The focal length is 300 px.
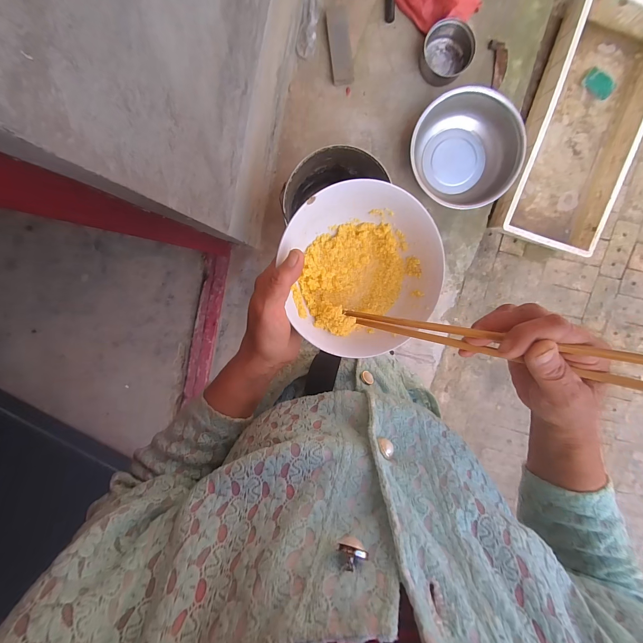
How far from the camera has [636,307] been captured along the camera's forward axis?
1302 mm

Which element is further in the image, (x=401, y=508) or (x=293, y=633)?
(x=401, y=508)

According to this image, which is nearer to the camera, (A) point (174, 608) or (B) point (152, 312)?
(A) point (174, 608)

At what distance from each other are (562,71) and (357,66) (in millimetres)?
678

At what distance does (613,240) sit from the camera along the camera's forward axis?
125.5 centimetres

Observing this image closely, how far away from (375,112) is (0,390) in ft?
5.071

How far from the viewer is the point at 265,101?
826mm

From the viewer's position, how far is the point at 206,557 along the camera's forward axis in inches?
6.94

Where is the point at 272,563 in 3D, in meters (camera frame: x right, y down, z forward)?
(-0.026, 0.126, 0.158)

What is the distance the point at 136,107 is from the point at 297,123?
2.677ft

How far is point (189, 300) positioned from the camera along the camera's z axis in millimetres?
1108

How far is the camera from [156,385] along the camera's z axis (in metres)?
1.107

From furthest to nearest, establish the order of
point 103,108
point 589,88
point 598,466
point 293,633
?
1. point 589,88
2. point 103,108
3. point 598,466
4. point 293,633

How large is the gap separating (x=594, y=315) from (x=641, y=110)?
2.461 ft

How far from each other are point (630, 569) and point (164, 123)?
0.709m

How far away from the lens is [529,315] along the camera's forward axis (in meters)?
0.221

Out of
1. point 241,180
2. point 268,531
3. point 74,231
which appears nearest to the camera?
point 268,531

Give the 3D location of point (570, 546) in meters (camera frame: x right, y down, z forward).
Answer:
(0.228, 0.205, 0.275)

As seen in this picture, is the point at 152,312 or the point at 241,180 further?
the point at 152,312

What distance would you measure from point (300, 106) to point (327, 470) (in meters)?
1.178

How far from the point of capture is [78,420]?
1067mm

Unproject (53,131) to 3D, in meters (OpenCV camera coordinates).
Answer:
(-0.238, -0.169, 0.267)

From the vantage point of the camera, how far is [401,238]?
29.8 cm
